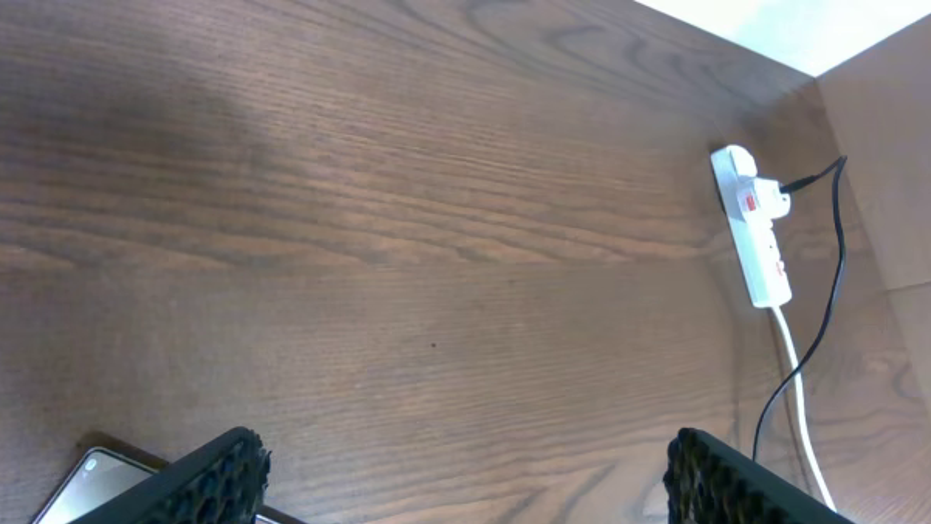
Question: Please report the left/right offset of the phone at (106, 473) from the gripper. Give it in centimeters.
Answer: Maybe 17.7 cm left.

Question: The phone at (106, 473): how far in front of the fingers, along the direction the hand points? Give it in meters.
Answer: The phone at (106, 473): 0.105 m.

